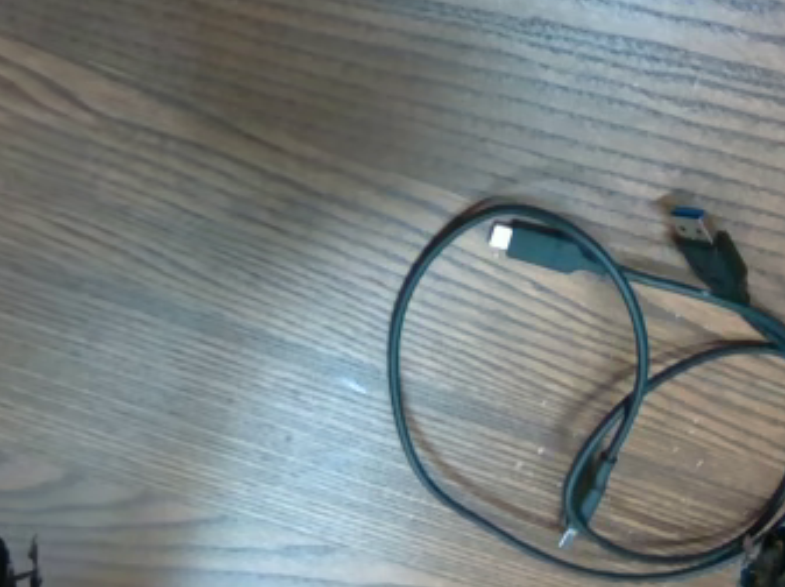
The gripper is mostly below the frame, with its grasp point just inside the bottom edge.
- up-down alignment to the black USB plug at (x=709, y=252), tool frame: Down 0.024m.
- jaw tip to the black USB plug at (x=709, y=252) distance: 0.208m.
